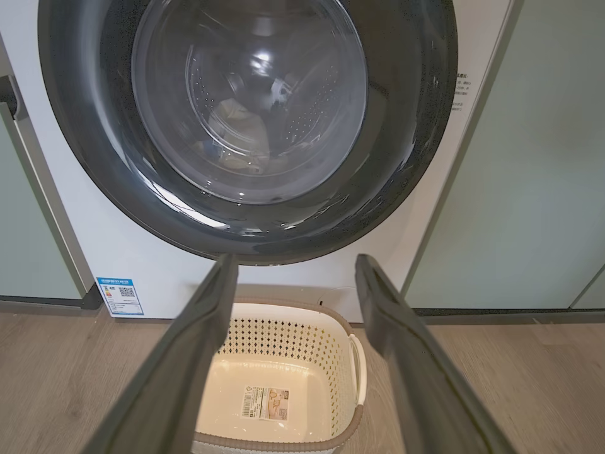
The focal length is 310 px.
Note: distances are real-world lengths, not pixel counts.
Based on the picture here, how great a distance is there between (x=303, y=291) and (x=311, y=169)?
10.20 inches

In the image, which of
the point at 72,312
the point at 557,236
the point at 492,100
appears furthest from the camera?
the point at 72,312

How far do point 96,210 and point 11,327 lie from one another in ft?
1.41

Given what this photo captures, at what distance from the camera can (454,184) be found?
466 mm

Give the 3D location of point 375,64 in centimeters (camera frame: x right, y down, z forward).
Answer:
(8.0, -18.0, 33.4)

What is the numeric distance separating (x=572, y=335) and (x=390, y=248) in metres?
0.57

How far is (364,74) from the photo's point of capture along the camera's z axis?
0.35 m

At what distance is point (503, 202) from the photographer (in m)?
0.49

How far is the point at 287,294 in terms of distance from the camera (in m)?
0.60

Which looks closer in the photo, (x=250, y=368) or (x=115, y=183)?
(x=115, y=183)

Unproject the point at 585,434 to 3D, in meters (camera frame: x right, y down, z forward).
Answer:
(0.510, 0.375, 0.535)

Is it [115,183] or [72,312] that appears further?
[72,312]

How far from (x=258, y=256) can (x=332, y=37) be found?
31.0 cm

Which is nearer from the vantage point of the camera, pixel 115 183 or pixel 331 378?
pixel 115 183

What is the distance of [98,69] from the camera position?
34.4 centimetres

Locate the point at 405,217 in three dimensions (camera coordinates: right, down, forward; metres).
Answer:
(0.166, -0.014, 0.498)

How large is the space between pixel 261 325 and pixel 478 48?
528 mm

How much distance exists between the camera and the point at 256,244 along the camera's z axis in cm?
46.9

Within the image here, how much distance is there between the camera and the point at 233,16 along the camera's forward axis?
1.121 feet

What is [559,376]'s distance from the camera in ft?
2.07

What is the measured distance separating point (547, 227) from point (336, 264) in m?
0.37

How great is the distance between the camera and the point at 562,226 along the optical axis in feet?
1.73

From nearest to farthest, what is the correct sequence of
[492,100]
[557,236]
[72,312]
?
[492,100], [557,236], [72,312]
